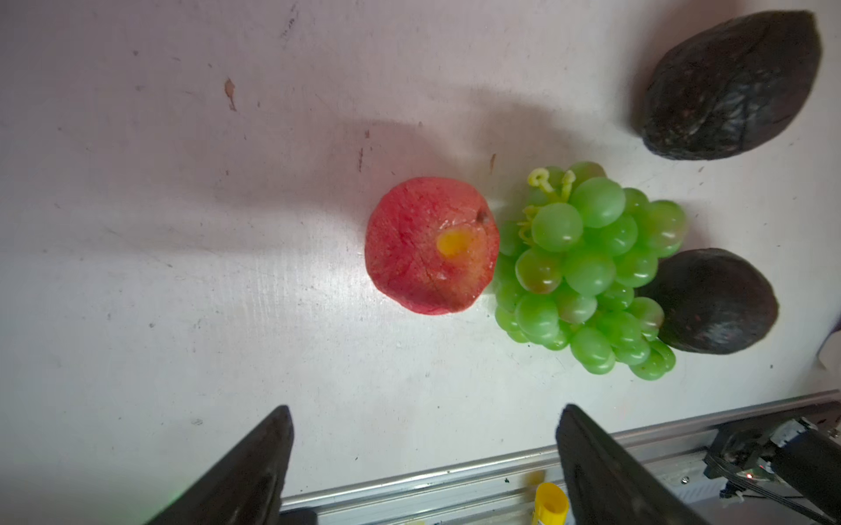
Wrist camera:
### If objects are stored in an array ordered by image column, with index 0 at the left, which gets index 0: the red apple or the dark avocado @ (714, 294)? Return JSON.
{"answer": "the red apple"}

### If the arm on the image's left takes whichever of the two is further left, which does it take, the red apple or the dark avocado? Return JSON.
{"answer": "the red apple"}

